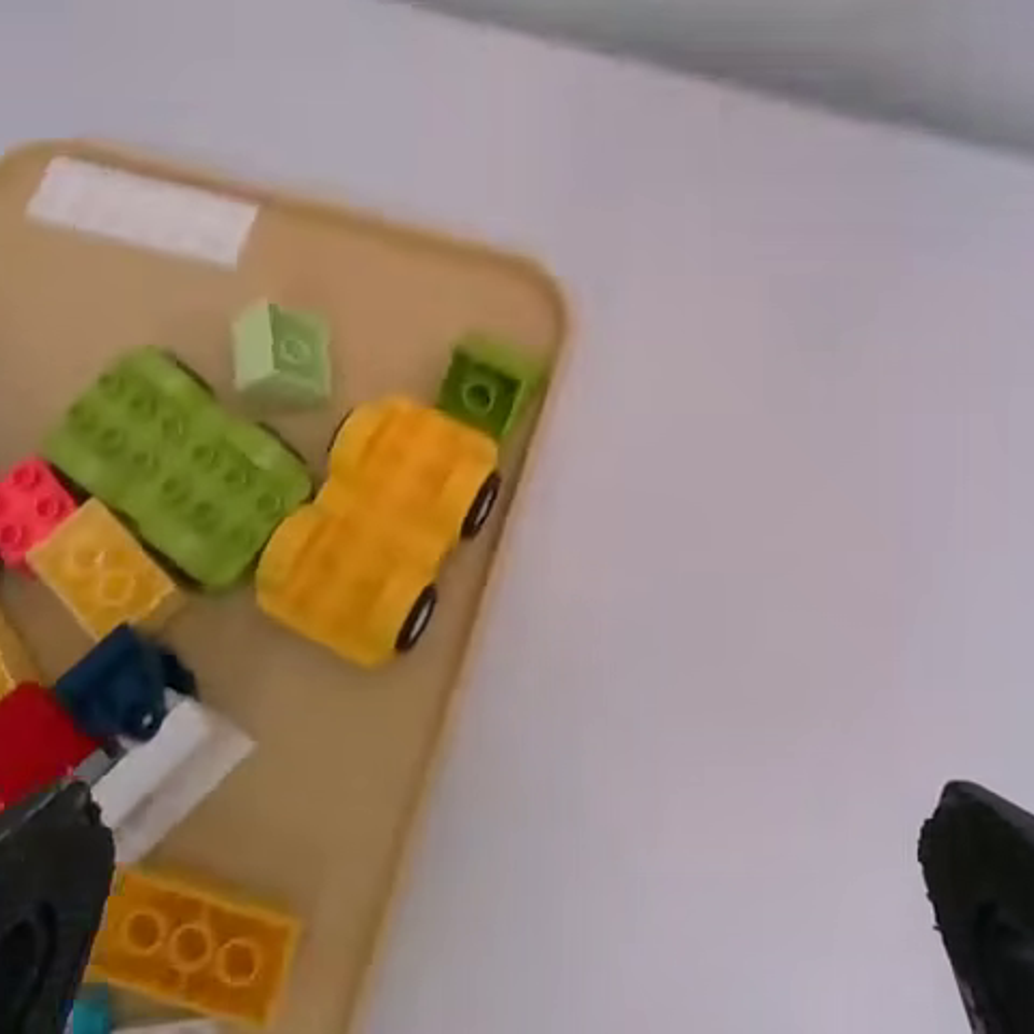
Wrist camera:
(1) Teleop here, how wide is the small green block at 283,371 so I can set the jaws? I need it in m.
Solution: 0.038 m.
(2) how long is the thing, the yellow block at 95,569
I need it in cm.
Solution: 5.1 cm.
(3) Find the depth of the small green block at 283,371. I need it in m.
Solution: 0.321 m.
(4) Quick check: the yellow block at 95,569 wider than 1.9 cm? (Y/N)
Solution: Y.
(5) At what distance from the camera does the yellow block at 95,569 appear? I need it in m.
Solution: 0.301 m.
